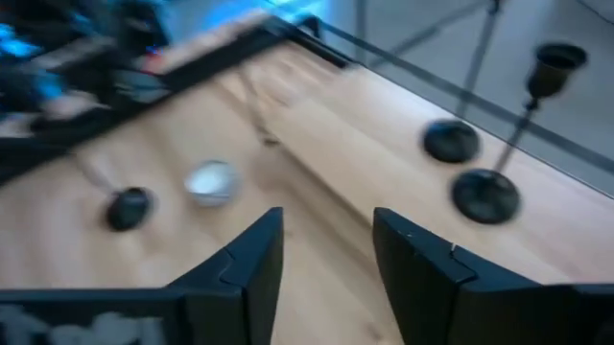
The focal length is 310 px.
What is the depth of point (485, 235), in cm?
31.1
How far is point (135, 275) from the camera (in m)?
0.372
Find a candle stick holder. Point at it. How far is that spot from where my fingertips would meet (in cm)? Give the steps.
Where the fingertips would meet: at (335, 225), depth: about 10.9 cm
Candle stick holder: at (484, 192), depth: about 32.2 cm
Forward = object depth - fingertip depth = 32.2 - 10.9 = 21.3 cm
Right of the fingertips: about 17.6 cm
Down from the fingertips: about 0.3 cm
Straight-line distance = sqrt(forward^2 + right^2 + down^2) = sqrt(21.3^2 + 17.6^2 + 0.3^2) = 27.6 cm
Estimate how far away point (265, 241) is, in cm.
7.8
